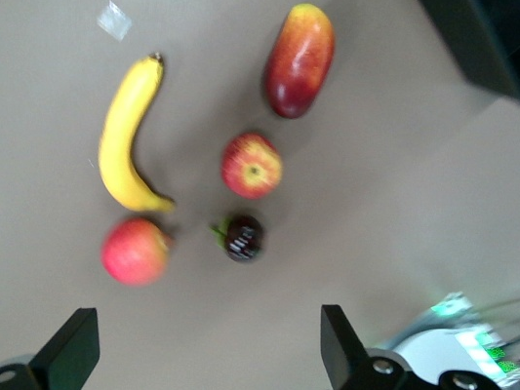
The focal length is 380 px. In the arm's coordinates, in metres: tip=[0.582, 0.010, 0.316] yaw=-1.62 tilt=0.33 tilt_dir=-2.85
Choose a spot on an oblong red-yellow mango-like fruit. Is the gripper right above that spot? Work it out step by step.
Oblong red-yellow mango-like fruit: pixel (299, 60)
Spot straight below the gripper: (196, 122)
Error right in the image ≈ 0.108 m
Error up in the image ≈ 0.074 m
Image right, in the arm's axes = (cos(yaw), sin(yaw)) = (cos(-1.62), sin(-1.62)) = (-0.049, -0.999)
Image up, in the arm's axes = (-sin(yaw), cos(yaw)) = (0.999, -0.049)
Move = error right × image right + error up × image up = 0.108 × (-0.049, -0.999) + 0.074 × (0.999, -0.049) = (0.069, -0.112) m
Goal = tip + move = (0.582, 0.010) + (0.069, -0.112) = (0.651, -0.102) m
Distance to move = √(0.069² + (-0.112)²) = 0.132 m
Lined up (within 0.02 m)? 0.132 ≥ 0.02, so no
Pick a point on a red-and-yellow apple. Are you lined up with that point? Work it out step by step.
Red-and-yellow apple: pixel (251, 165)
Spot straight below the gripper: (196, 122)
Error right in the image ≈ 0.057 m
Error up in the image ≈ -0.034 m
Image right, in the arm's axes = (cos(yaw), sin(yaw)) = (cos(-1.62), sin(-1.62)) = (-0.049, -0.999)
Image up, in the arm's axes = (-sin(yaw), cos(yaw)) = (0.999, -0.049)
Move = error right × image right + error up × image up = 0.057 × (-0.049, -0.999) + (-0.034) × (0.999, -0.049) = (-0.037, -0.055) m
Goal = tip + move = (0.582, 0.010) + (-0.037, -0.055) = (0.545, -0.045) m
Distance to move = √((-0.037)² + (-0.055)²) = 0.066 m
Lined up (within 0.02 m)? 0.066 ≥ 0.02, so no
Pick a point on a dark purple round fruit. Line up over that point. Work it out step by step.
Dark purple round fruit: pixel (243, 238)
Spot straight below the gripper: (196, 122)
Error right in the image ≈ 0.049 m
Error up in the image ≈ -0.136 m
Image right, in the arm's axes = (cos(yaw), sin(yaw)) = (cos(-1.62), sin(-1.62)) = (-0.049, -0.999)
Image up, in the arm's axes = (-sin(yaw), cos(yaw)) = (0.999, -0.049)
Move = error right × image right + error up × image up = 0.049 × (-0.049, -0.999) + (-0.136) × (0.999, -0.049) = (-0.138, -0.042) m
Goal = tip + move = (0.582, 0.010) + (-0.138, -0.042) = (0.444, -0.032) m
Distance to move = √((-0.138)² + (-0.042)²) = 0.144 m
Lined up before moving (within 0.02 m)? 0.144 ≥ 0.02, so no
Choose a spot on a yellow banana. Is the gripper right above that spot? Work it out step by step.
Yellow banana: pixel (128, 133)
Spot straight below the gripper: (196, 122)
Error right in the image ≈ -0.076 m
Error up in the image ≈ 0.001 m
Image right, in the arm's axes = (cos(yaw), sin(yaw)) = (cos(-1.62), sin(-1.62)) = (-0.049, -0.999)
Image up, in the arm's axes = (-sin(yaw), cos(yaw)) = (0.999, -0.049)
Move = error right × image right + error up × image up = -0.076 × (-0.049, -0.999) + 0.001 × (0.999, -0.049) = (0.005, 0.076) m
Goal = tip + move = (0.582, 0.010) + (0.005, 0.076) = (0.587, 0.086) m
Distance to move = √(0.005² + 0.076²) = 0.076 m
Lined up (within 0.02 m)? 0.076 ≥ 0.02, so no
